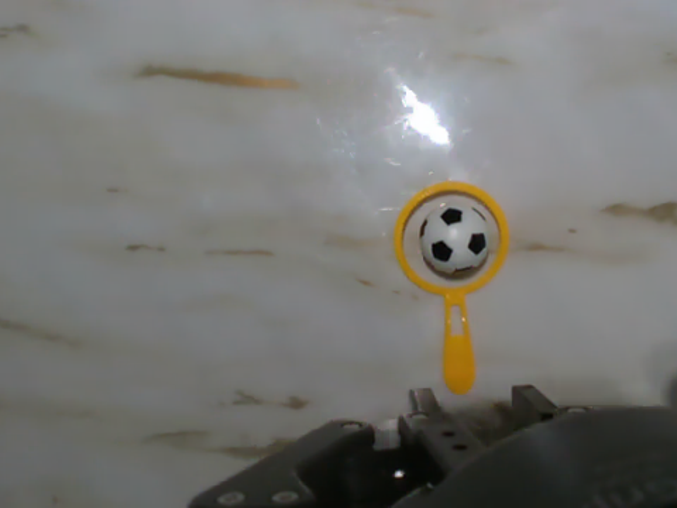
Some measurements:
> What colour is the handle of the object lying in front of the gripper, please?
The handle is yellow.
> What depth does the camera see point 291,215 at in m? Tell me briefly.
Along the camera's viewing axis, point 291,215 is 0.339 metres out.
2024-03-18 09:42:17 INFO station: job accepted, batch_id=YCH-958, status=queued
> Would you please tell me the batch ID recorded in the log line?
The batch ID is YCH-958.
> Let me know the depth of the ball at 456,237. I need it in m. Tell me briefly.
Measured from the camera, the ball at 456,237 is 0.298 metres away.
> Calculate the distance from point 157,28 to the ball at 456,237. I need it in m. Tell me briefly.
Measured point to point, point 157,28 and the ball at 456,237 are 0.195 metres apart.
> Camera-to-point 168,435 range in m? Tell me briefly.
Point 168,435 sits 0.343 metres from the camera.
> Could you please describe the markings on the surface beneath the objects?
Brownish, marble-like streaks
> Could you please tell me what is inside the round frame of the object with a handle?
A small ball is inside the round frame.
